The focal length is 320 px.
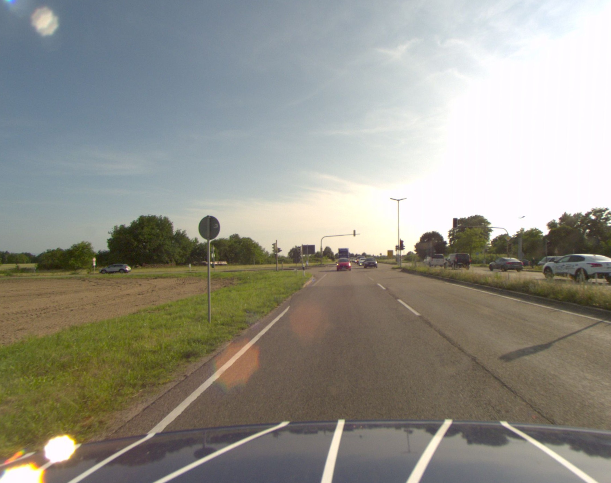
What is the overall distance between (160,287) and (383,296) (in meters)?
18.4

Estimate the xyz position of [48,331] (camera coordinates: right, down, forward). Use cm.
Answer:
(-795, 287, 1086)

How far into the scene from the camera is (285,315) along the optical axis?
370 inches

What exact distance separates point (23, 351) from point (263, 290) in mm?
9590

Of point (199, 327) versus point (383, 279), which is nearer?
point (199, 327)

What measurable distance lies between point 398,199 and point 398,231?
3749mm

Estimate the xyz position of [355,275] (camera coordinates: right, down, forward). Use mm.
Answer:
(4170, 2696, 24913)

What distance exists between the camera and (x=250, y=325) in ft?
27.0

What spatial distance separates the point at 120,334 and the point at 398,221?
110 ft

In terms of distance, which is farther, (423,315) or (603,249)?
(603,249)

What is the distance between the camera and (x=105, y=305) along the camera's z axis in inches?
619

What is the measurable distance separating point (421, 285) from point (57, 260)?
9391cm

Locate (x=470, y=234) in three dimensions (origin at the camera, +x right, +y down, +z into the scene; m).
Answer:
(37.54, -1.54, 67.65)

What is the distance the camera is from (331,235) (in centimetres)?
5721

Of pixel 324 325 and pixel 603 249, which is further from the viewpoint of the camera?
pixel 603 249

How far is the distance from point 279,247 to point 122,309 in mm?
23690

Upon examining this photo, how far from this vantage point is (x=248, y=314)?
951cm

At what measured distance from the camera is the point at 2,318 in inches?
526

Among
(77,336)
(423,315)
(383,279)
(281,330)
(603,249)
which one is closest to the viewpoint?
(281,330)

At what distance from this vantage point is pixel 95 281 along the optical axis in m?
34.9

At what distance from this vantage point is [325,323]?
7.85 m

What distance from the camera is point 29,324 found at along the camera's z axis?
11768mm

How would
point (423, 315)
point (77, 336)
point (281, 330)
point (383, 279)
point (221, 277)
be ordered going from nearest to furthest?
1. point (281, 330)
2. point (423, 315)
3. point (77, 336)
4. point (383, 279)
5. point (221, 277)
